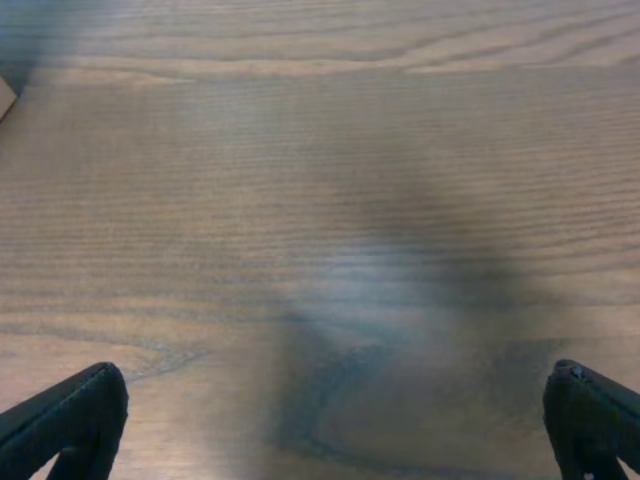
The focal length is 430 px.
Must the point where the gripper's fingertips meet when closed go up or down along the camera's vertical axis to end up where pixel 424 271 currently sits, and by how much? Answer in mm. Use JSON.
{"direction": "up", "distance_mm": 19}

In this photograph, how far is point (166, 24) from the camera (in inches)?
12.55

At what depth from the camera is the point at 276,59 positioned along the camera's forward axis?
293mm

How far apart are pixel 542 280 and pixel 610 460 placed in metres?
0.138

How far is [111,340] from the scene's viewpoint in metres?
0.198

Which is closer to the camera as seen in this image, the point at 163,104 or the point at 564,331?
the point at 564,331

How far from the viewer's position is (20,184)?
0.247 metres

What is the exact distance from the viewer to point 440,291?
0.664 feet

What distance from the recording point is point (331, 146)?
0.251m

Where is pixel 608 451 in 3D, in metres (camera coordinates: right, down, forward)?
(0.051, 0.037, 0.074)

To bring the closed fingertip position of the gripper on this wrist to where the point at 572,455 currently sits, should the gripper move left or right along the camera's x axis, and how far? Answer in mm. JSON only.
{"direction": "right", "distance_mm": 48}

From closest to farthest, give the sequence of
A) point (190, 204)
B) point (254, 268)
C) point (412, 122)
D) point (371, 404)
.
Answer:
point (371, 404), point (254, 268), point (190, 204), point (412, 122)

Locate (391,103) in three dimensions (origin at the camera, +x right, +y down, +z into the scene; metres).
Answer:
(0.044, -0.085, 0.267)

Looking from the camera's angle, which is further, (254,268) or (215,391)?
(254,268)

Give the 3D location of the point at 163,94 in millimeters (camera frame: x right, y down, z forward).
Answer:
(-101, -94, 281)

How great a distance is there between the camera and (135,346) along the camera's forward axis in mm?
196

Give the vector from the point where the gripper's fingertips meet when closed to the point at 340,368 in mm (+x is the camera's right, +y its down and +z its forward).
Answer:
(7, 21, 92)

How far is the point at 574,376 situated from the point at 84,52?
0.348 metres

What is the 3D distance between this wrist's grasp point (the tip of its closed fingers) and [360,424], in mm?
91

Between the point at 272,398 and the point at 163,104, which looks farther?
the point at 163,104

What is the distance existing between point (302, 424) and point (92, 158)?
193 millimetres

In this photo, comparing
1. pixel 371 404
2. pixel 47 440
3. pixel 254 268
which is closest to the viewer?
pixel 47 440

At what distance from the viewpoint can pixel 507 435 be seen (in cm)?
17.0

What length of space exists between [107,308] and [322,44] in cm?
21.7

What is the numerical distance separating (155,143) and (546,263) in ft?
0.738

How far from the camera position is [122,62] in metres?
0.299

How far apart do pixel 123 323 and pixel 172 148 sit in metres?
0.107
